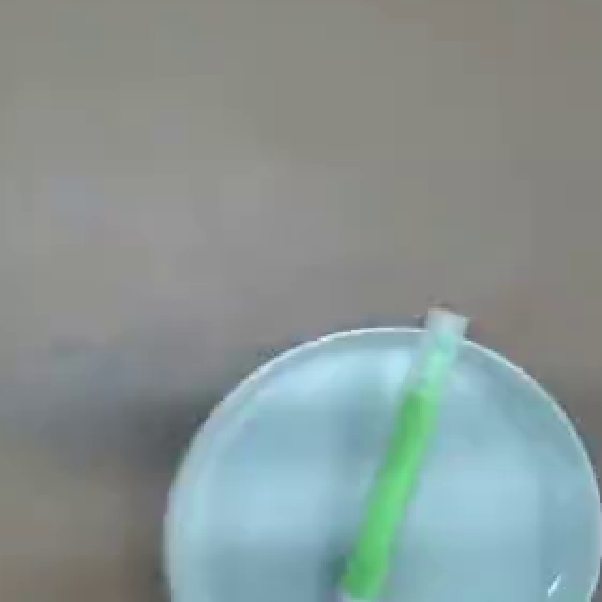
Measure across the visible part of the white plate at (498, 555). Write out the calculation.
Real size ~ 18.7 cm
Edges: (172, 594), (592, 475)
Size in pixels = sqrt((592 - 172)**2 + (594 - 475)**2) = 437 px
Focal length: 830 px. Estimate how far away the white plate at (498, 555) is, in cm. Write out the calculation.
Depth = focal length * real size / size in pixels = 830 * 18.7 / 437 = 35.5 cm
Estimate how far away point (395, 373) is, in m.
0.356
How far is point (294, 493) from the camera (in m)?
0.360
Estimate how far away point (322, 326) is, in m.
0.360
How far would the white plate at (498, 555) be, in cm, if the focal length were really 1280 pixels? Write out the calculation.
Depth = focal length * real size / size in pixels = 1280 * 18.7 / 437 = 54.8 cm
